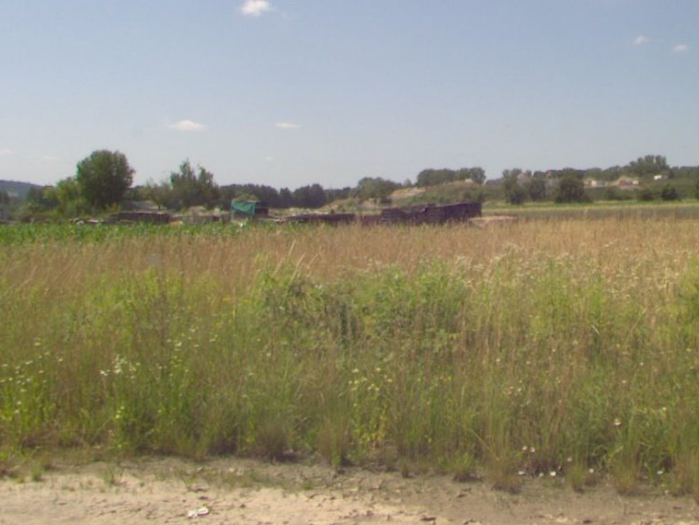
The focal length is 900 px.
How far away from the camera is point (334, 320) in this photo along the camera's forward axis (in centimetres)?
683

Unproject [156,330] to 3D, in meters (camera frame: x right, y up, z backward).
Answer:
(-1.39, -0.47, -6.85)

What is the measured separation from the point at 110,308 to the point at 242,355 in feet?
4.62

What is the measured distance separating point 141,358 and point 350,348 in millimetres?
1589

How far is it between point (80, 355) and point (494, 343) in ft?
10.3

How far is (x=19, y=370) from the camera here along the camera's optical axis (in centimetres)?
744

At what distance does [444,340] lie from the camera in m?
6.66

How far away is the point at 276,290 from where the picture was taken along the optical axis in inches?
334

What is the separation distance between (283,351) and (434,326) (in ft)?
5.09

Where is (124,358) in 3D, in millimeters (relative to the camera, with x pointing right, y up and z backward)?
(-1514, -621, -6394)

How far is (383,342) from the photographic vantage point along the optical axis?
21.8 ft

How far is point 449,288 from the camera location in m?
6.66

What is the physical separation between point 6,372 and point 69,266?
5.63 meters

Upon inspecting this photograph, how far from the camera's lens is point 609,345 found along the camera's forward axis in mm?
6669

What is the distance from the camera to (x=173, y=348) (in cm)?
668

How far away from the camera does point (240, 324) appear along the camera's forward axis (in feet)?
26.8

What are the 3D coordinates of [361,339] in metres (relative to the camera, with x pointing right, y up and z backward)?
(0.13, -0.63, -7.90)

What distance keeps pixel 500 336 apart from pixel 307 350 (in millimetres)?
1492
